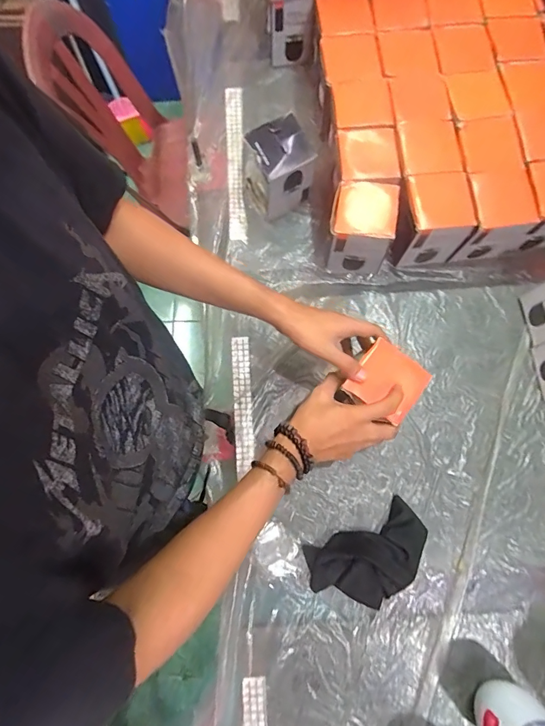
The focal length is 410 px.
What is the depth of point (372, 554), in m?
0.568
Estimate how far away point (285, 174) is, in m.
0.640
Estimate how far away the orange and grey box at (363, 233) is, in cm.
66.1
